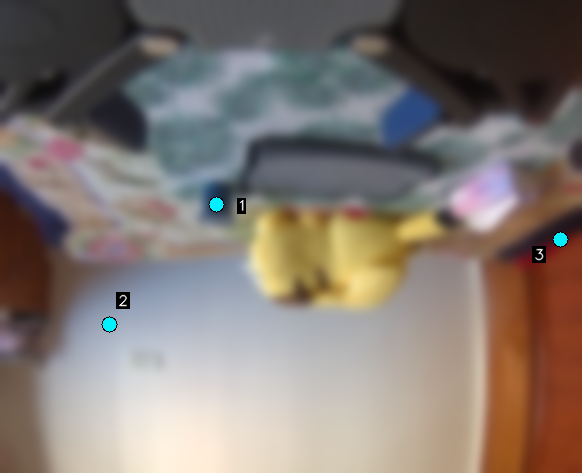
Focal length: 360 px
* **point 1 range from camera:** 59.8 centimeters
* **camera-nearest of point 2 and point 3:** point 3
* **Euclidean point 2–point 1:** 141.2 centimeters
